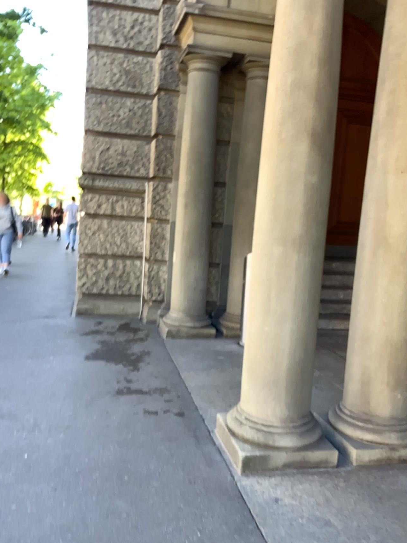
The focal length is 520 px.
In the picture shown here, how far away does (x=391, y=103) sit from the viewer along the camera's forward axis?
2929mm

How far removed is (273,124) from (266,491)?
6.33 ft

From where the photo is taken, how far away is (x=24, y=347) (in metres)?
5.00

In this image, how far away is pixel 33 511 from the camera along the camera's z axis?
2.40 meters

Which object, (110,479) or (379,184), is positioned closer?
(110,479)

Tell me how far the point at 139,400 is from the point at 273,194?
1.91m

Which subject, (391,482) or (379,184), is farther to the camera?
(379,184)

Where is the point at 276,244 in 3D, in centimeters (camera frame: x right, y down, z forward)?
(40, -15, 284)

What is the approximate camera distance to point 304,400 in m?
3.06

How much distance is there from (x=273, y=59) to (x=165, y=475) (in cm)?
231

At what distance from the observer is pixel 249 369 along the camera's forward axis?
303 centimetres

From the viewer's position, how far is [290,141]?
9.14ft

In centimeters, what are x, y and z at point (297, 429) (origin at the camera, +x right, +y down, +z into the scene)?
(54, 91, 298)

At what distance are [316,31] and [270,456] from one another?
2.33m

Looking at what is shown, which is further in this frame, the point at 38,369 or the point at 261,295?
the point at 38,369

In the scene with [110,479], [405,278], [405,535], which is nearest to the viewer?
[405,535]

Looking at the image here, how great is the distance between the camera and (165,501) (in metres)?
2.53

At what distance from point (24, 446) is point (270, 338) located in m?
1.56

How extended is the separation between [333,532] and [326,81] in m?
2.24

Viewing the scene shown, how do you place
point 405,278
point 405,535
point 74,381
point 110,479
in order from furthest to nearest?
1. point 74,381
2. point 405,278
3. point 110,479
4. point 405,535

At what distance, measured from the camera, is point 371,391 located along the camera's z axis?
312cm

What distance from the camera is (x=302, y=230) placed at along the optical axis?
2843mm

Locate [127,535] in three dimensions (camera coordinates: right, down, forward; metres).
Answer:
(-0.33, 1.15, 2.26)
